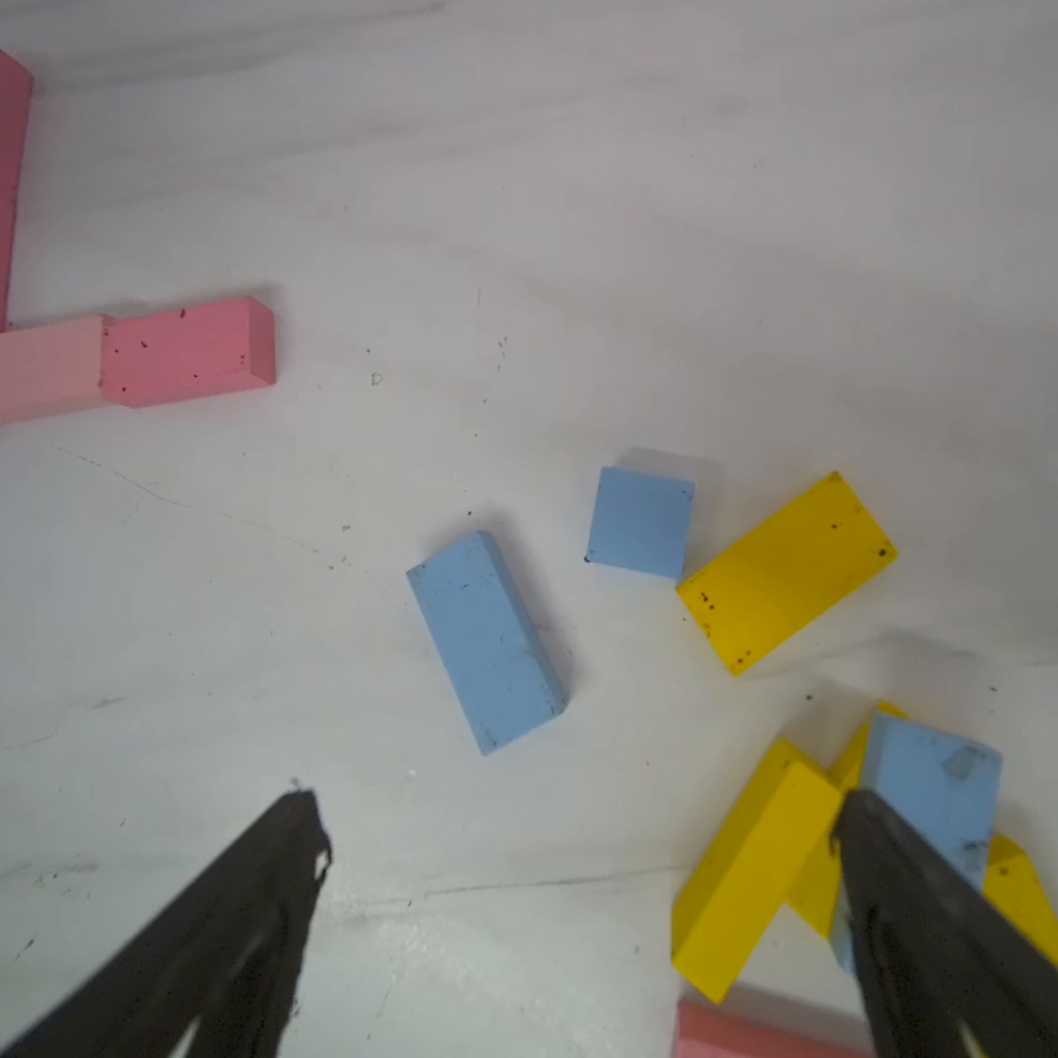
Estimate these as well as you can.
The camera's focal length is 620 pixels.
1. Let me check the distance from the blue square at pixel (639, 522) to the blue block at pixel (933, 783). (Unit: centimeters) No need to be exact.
10 centimeters
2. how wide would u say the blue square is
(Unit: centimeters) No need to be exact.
3 centimeters
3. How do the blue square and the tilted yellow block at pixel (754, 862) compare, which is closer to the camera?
the tilted yellow block
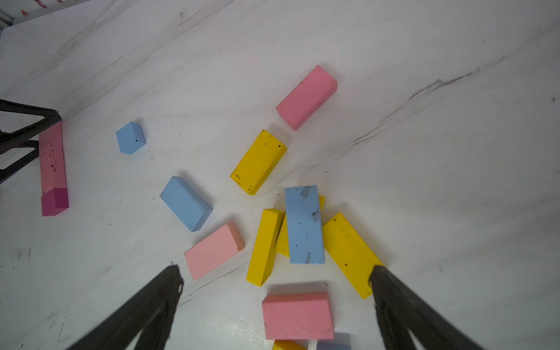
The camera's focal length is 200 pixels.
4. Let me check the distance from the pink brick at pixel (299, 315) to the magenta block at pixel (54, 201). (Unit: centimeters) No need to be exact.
36 centimeters
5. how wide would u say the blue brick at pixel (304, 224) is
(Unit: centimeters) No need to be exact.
3 centimeters
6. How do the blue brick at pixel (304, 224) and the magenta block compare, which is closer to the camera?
the blue brick
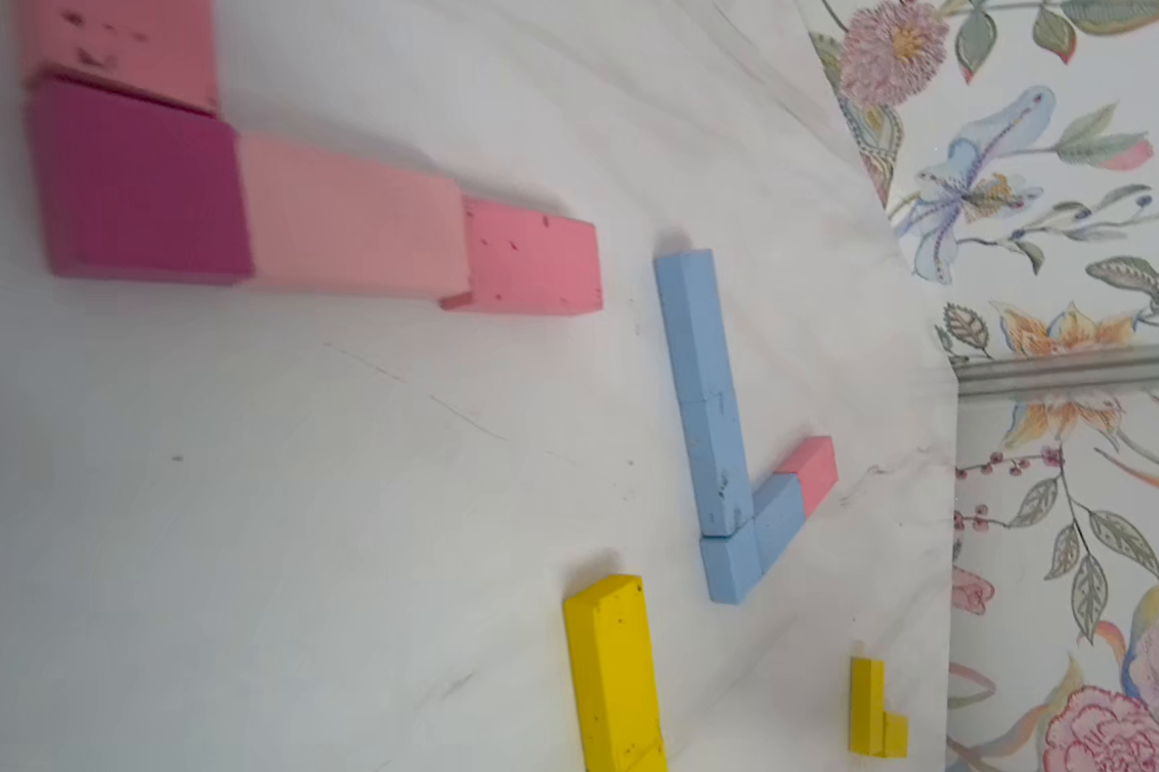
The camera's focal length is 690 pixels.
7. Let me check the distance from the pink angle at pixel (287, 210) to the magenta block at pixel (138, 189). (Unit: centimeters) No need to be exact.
3 centimeters
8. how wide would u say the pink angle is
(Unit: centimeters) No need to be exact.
3 centimeters
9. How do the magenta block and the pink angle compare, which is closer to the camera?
the magenta block
